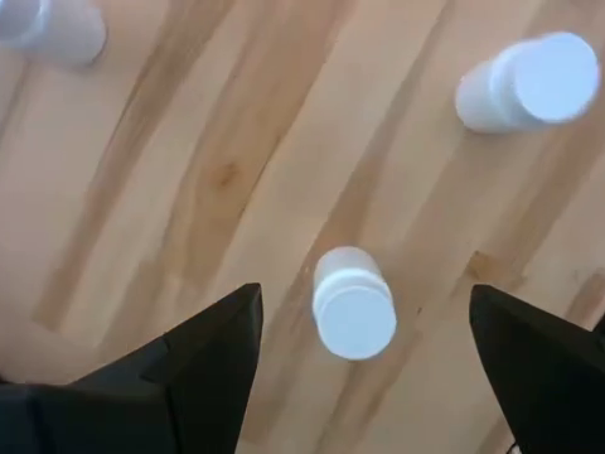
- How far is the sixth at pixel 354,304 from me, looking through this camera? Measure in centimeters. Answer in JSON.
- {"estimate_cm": 19.7}
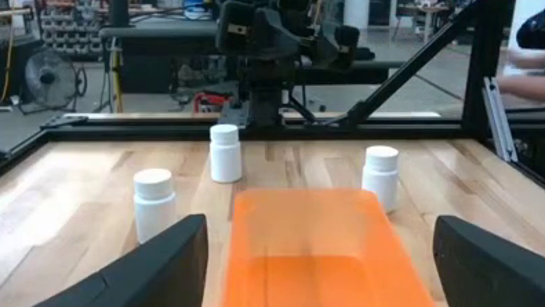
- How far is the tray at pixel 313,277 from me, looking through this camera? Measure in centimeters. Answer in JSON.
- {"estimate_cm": 39.9}
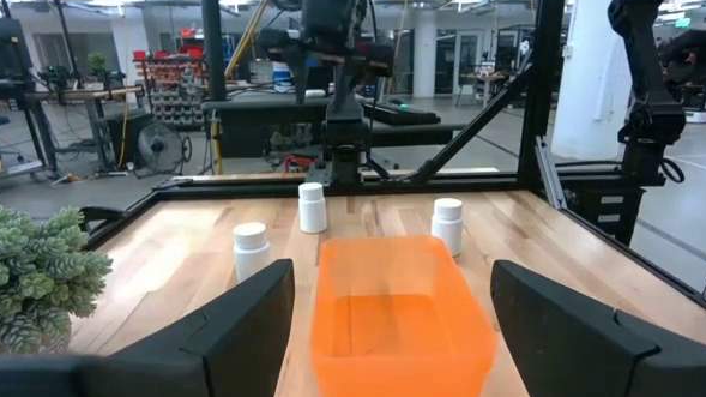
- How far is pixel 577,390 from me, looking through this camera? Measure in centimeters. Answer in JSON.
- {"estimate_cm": 7.0}
